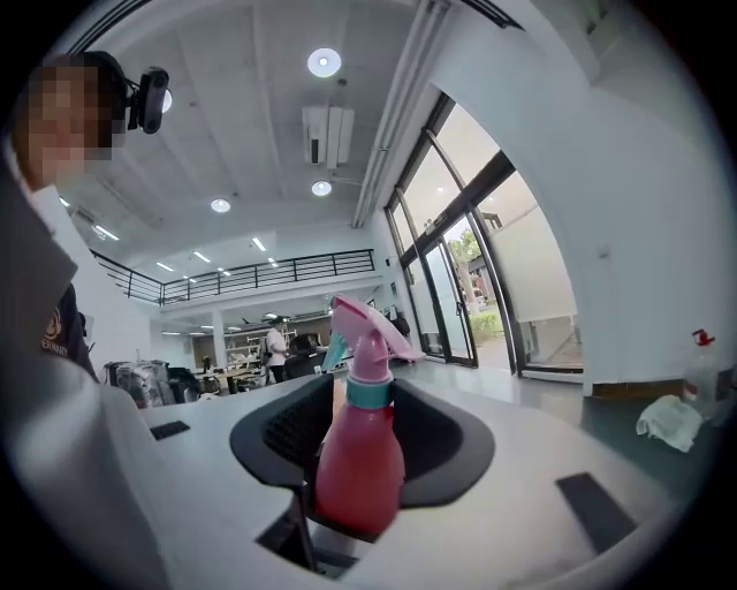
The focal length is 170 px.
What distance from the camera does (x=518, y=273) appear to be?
1.695m

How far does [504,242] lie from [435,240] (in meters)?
1.377

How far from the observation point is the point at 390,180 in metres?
3.834

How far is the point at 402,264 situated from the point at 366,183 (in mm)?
2231

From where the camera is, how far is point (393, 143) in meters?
2.846

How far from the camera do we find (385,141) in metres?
2.827

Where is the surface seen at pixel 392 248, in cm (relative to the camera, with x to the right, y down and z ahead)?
(72.6, -122.9, 456.2)

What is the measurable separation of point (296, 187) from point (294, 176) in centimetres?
31.9

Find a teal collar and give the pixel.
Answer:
(369, 395)

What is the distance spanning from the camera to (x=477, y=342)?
2.544 meters

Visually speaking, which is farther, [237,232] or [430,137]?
[237,232]

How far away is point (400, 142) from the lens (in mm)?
2825

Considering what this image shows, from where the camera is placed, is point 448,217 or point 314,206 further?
point 314,206

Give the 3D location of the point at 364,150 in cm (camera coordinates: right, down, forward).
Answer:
(-1.4, -335.3, 338.5)

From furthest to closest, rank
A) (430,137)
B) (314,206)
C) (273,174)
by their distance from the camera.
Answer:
1. (314,206)
2. (273,174)
3. (430,137)

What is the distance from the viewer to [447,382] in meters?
2.289

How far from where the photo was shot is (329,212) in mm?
4778

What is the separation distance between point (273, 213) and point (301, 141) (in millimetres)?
2124
